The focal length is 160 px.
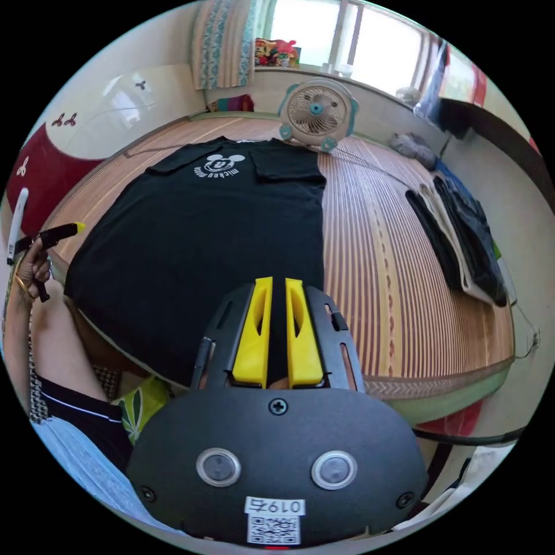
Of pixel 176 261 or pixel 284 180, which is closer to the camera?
pixel 176 261

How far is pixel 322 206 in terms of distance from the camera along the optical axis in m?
0.48

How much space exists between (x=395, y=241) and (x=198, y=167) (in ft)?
2.63

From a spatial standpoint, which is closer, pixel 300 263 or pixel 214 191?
pixel 300 263

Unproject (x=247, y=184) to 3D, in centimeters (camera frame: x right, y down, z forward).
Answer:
(-11.2, -33.2, 49.9)

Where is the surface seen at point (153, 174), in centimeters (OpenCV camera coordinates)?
(-59.0, -49.6, 52.3)

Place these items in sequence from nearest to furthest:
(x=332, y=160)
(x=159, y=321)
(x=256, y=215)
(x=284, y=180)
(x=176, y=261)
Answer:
(x=159, y=321)
(x=176, y=261)
(x=256, y=215)
(x=284, y=180)
(x=332, y=160)

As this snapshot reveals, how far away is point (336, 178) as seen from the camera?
0.59m

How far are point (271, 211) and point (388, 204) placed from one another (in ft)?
1.63

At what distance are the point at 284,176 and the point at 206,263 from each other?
0.42 meters

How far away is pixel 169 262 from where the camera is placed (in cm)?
34.7

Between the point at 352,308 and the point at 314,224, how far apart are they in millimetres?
245

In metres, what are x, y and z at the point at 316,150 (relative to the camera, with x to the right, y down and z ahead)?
(0.221, -0.783, 0.774)

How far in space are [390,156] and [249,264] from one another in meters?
1.75

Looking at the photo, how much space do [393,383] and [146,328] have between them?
1.824 ft

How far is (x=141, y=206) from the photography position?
1.381 feet

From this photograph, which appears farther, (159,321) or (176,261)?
(176,261)

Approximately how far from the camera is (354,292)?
13.66 inches

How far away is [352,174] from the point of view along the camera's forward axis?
642 millimetres

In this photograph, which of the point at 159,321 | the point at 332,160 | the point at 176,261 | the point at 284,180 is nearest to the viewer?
the point at 159,321

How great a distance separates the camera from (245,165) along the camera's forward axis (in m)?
0.56

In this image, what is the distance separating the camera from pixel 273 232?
0.41 m

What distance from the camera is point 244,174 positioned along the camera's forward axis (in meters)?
0.53
